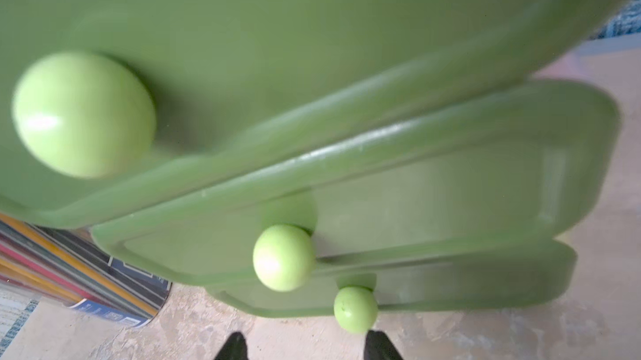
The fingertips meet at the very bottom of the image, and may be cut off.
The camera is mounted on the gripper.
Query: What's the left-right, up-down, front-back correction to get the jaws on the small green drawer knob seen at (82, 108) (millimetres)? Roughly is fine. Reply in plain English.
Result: The fingertips need to go 39 millimetres left, 75 millimetres up and 12 millimetres back.
